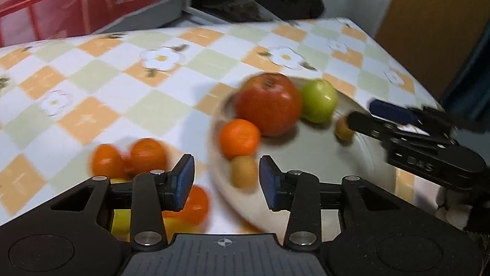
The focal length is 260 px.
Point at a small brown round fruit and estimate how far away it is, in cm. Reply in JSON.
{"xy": [244, 171], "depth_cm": 21.1}
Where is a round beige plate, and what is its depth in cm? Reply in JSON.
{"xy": [312, 157], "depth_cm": 25.4}
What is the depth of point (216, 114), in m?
0.252
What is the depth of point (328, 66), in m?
0.384
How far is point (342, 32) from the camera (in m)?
0.486
